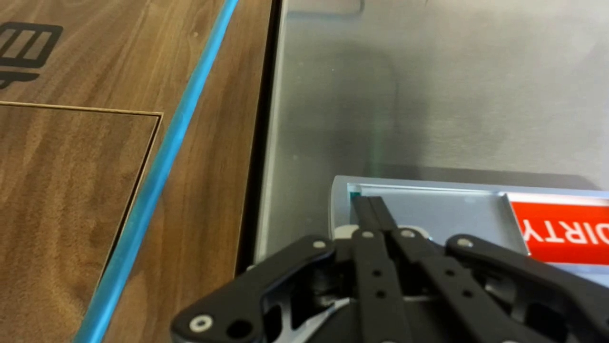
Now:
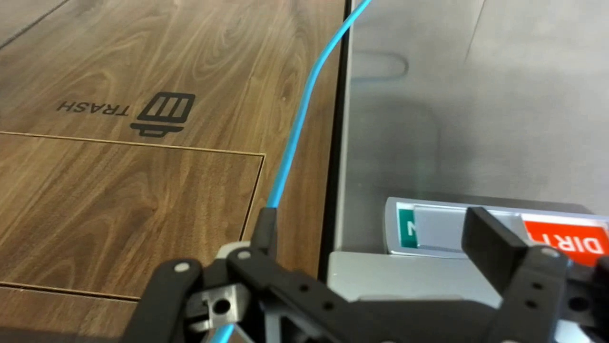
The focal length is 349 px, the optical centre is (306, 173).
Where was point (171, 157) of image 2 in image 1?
[14, 120]
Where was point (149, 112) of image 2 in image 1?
out of view
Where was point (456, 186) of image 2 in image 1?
[420, 158]
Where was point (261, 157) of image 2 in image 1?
[157, 118]
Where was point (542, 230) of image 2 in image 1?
[540, 214]
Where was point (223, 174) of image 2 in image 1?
[95, 145]
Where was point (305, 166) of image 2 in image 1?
[220, 130]
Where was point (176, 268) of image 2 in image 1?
on the gripper
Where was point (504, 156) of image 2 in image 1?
[482, 115]
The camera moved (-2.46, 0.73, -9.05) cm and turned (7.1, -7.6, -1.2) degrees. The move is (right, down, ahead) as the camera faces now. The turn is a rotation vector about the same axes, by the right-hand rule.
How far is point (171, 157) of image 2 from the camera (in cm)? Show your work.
Match in image 1: (14, 120)
Lens distortion: small
With the camera's turn undone = (14, 120) rotated by (-7.1, 7.6, 1.2) degrees = (88, 162)
Disparity in x = 88 - 171 = -83 px
Pixels from centre = 88 - 306 = -218 px
Depth = (focal length × move right - pixels from centre × move ahead) / disparity = (349 × (-2.46) - (-218) × (-9.05)) / (-83) = (-858.54 - 1972.9) / (-83) = -2831.44 / (-83) = 34.1 cm
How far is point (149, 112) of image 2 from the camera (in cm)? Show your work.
Match in image 1: out of view, so can't triangulate
Estimated depth ≈ 38.8 cm
